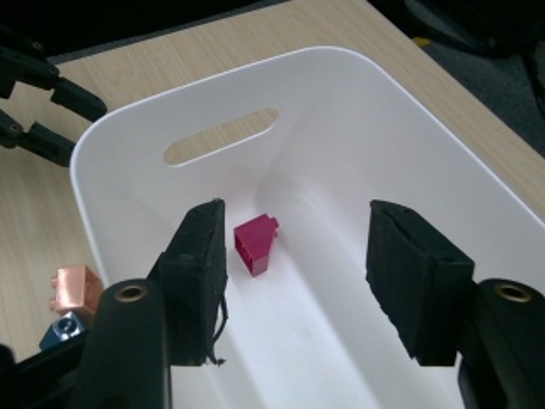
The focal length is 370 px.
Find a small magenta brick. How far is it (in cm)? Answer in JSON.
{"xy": [258, 244], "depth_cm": 27.5}
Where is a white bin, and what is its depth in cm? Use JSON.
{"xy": [452, 162], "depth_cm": 20.2}
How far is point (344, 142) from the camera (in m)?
0.268
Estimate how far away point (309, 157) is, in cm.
30.0
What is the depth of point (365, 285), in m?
0.299
